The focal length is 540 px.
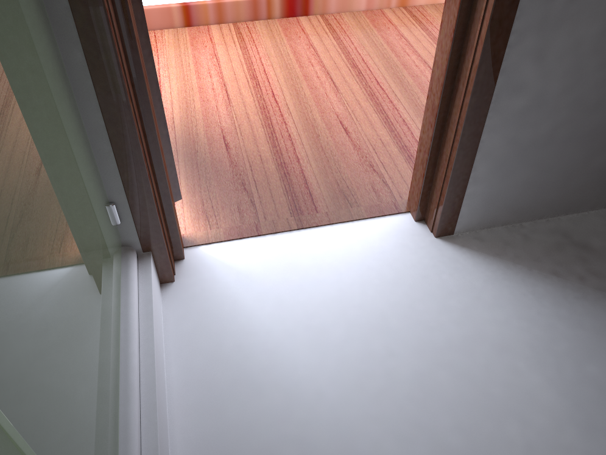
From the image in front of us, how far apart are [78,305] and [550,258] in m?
1.25

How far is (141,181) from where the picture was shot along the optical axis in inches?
47.4

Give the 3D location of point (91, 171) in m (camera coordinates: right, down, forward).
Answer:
(-0.42, -0.11, 1.08)

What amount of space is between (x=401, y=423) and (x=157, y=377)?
0.53 metres

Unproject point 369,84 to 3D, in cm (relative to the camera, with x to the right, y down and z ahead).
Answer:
(27, -58, 219)

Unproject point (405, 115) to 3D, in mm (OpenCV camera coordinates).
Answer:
(384, -419, 2027)

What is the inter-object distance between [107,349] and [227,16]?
79.1 inches

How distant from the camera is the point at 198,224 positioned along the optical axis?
161cm

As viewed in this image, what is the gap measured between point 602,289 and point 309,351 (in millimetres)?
805

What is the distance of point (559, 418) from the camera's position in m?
1.18

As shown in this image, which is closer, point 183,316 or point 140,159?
point 140,159

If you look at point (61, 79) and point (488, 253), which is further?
point (488, 253)

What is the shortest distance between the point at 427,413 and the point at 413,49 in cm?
172

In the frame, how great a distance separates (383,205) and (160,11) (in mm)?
1528

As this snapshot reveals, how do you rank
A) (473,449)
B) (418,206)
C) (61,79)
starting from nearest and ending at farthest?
(61,79), (473,449), (418,206)

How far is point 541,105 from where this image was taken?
4.33 ft

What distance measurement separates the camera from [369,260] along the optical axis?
1.51m

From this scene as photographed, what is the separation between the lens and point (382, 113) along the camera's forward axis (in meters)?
2.04

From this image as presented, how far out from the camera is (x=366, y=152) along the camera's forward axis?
186cm

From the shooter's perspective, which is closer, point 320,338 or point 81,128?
point 81,128

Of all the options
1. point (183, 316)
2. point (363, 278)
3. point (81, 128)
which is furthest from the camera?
point (363, 278)

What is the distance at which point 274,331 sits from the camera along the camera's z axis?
4.40ft

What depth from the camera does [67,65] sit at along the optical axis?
99cm
